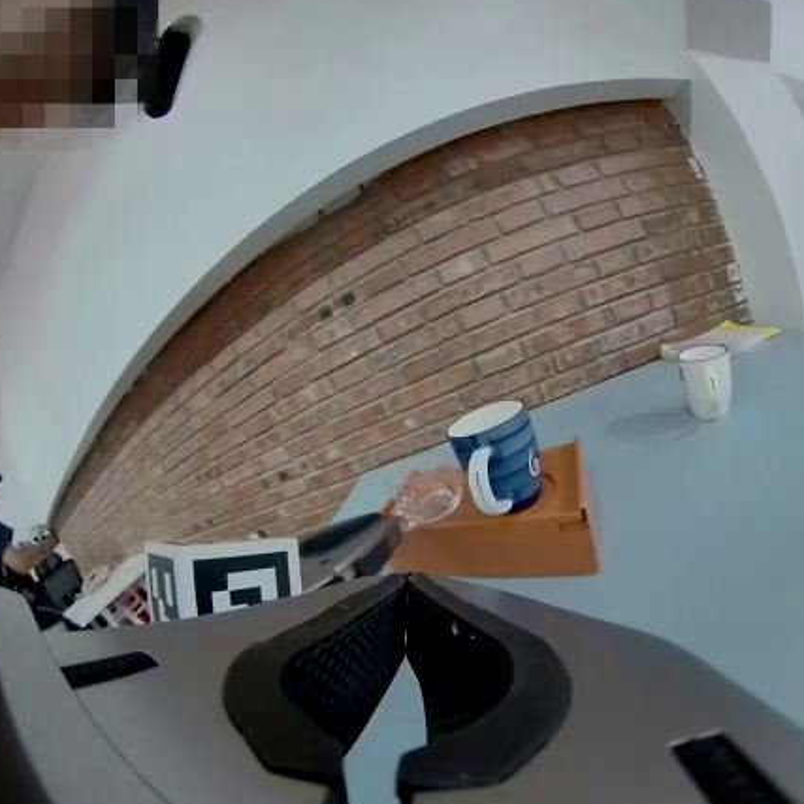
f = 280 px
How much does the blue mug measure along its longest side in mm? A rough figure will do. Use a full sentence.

At full length, the blue mug measures close to 104 mm.

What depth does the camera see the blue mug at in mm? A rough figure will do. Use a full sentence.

From where the picture was taken, the blue mug is about 224 mm away.

